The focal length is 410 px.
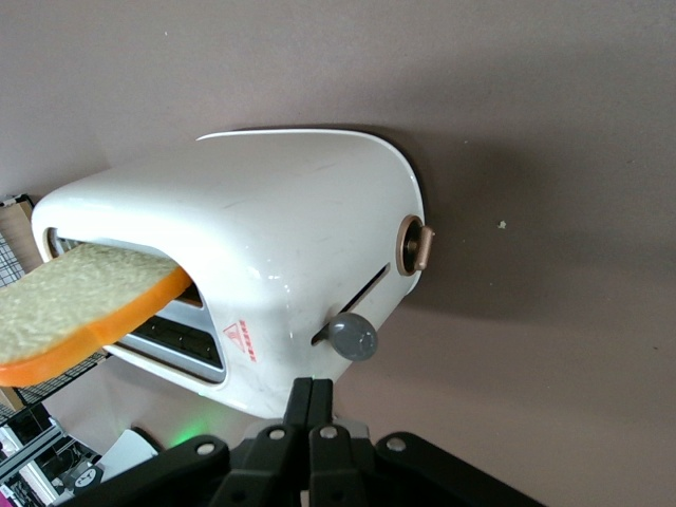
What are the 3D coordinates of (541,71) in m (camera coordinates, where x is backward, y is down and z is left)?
(-0.220, -0.100, -0.109)

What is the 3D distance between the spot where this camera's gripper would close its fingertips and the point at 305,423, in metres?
0.034

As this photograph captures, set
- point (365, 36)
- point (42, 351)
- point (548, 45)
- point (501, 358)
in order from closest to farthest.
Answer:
point (42, 351), point (548, 45), point (365, 36), point (501, 358)

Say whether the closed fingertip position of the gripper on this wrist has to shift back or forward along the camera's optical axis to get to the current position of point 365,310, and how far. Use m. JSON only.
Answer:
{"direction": "forward", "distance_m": 0.070}

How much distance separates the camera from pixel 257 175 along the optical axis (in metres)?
0.211

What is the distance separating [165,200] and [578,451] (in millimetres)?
348

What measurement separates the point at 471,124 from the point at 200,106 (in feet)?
0.788

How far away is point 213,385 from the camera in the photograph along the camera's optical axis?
230 millimetres

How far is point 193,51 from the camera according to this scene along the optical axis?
337mm

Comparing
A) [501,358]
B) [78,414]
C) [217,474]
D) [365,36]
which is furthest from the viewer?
[78,414]

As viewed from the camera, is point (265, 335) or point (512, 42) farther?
point (512, 42)

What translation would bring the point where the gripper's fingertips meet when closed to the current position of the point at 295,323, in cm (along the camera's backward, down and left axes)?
(-2.5, -2.3, 1.1)

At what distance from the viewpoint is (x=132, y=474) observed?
0.093 meters

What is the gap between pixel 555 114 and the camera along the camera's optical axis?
0.741ft

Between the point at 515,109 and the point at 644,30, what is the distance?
65 mm

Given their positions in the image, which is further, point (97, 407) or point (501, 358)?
point (97, 407)

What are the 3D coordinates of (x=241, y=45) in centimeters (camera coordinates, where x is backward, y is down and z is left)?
(-31.1, -16.1, 7.8)

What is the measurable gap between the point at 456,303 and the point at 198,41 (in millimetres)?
297

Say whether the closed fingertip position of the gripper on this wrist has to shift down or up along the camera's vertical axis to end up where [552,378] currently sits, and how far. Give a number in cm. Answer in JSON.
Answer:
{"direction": "down", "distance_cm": 3.9}

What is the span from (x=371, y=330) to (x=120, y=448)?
926 millimetres

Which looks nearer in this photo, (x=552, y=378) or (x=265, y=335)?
(x=265, y=335)

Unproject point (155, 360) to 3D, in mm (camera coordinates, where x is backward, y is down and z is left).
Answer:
(-267, 70, 123)

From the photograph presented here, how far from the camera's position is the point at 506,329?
30.2cm

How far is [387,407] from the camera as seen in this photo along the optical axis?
41.1 centimetres

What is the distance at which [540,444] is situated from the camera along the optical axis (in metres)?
0.333

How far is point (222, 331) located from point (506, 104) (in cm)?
20.2

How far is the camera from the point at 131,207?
20.3 cm
